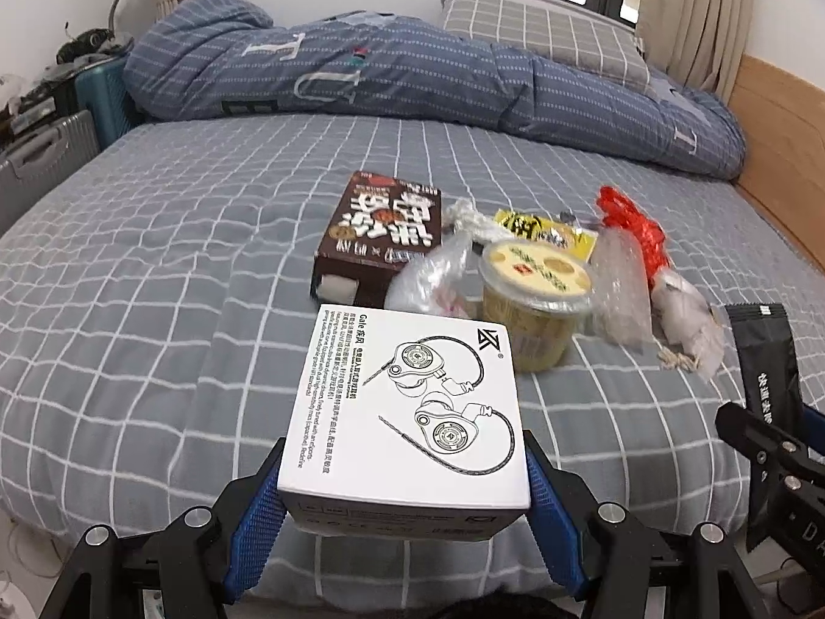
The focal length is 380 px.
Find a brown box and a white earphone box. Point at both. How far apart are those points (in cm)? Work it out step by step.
Brown box: pixel (381, 232), depth ≈ 28.2 cm
White earphone box: pixel (406, 408), depth ≈ 10.8 cm
Offset in the image plane ≈ 11.0 cm
Depth offset = 28.2 - 10.8 = 17.4 cm
Total distance = √(offset in the image plane² + depth offset²) = √(11.0² + 17.4²) = 20.6 cm
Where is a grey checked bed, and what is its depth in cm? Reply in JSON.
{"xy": [131, 317], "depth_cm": 25.5}
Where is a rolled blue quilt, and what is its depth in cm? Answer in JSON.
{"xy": [436, 91], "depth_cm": 67.3}
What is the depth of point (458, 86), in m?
0.659
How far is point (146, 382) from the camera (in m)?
0.223
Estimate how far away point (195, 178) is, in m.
0.463
